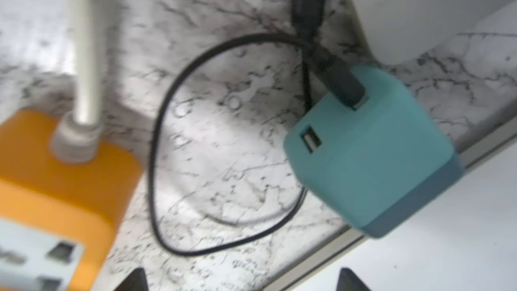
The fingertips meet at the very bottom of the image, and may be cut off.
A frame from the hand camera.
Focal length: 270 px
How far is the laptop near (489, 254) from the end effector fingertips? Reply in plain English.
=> Right now, the laptop near (489, 254) is 13.1cm from the gripper tips.
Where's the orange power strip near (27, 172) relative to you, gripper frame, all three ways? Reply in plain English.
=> Relative to the jaws and in their own frame, the orange power strip near (27, 172) is 6.4cm to the left, 4.5cm up and 0.1cm forward.
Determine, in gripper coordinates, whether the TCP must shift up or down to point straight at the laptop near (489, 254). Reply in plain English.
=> For pointing at the laptop near (489, 254), the required vertical shift in the gripper's own frame is down.
